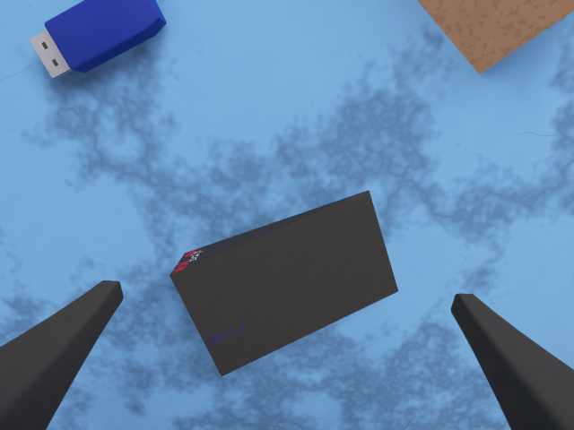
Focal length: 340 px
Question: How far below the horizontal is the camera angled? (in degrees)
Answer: 73°

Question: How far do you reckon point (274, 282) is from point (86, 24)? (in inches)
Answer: 4.6 inches

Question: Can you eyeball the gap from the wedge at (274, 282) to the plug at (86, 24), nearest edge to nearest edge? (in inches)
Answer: 3.2 inches

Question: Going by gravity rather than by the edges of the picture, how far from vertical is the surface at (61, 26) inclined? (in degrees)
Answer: 90°

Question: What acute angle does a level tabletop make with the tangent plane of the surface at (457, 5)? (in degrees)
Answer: 43°

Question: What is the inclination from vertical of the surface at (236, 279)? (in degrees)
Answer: 76°

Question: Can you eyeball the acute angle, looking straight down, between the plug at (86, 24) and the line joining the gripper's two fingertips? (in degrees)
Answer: 26°

